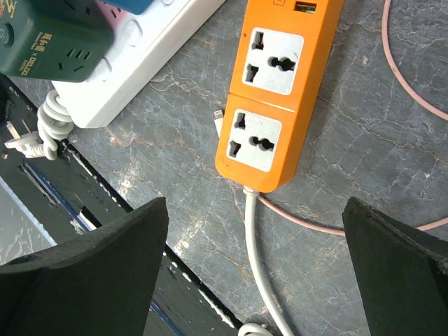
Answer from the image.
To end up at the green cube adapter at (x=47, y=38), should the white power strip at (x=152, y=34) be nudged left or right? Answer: left
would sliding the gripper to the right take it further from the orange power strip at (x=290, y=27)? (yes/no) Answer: no
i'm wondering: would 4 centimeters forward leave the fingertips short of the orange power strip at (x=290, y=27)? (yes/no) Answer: yes
